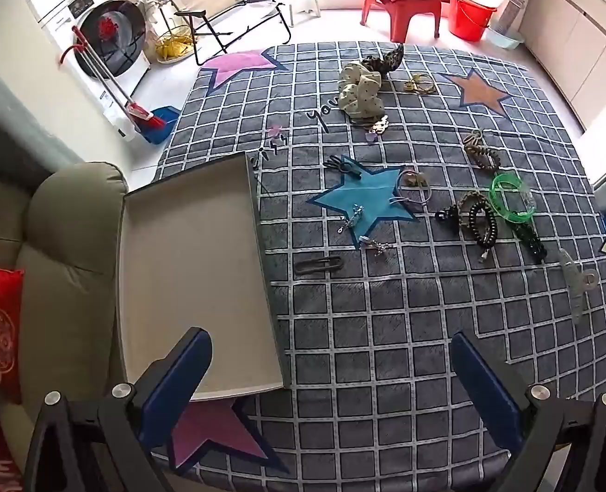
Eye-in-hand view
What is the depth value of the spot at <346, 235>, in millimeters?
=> 343 millimeters
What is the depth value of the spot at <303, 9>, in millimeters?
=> 1473 millimeters
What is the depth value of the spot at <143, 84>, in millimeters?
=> 1486 millimeters
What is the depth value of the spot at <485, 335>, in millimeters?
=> 276 millimeters
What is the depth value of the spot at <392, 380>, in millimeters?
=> 277 millimeters
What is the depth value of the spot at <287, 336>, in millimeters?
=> 310 millimeters
